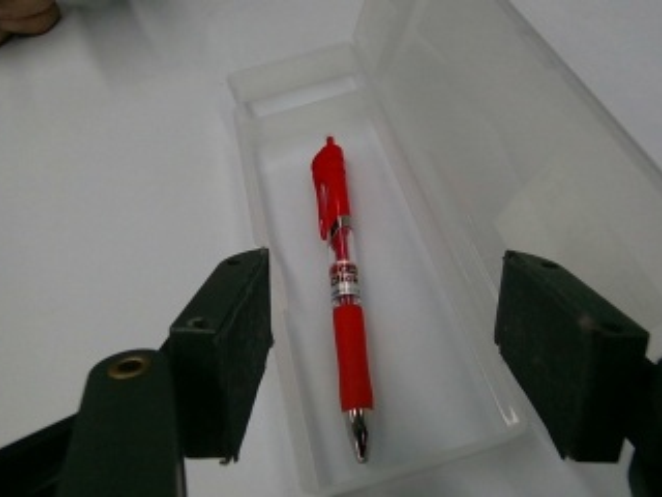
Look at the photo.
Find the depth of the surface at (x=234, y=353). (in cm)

Approximately 7.7 cm.

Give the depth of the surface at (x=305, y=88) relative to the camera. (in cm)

Approximately 26.3 cm.

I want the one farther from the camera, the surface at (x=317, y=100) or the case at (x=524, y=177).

The surface at (x=317, y=100).

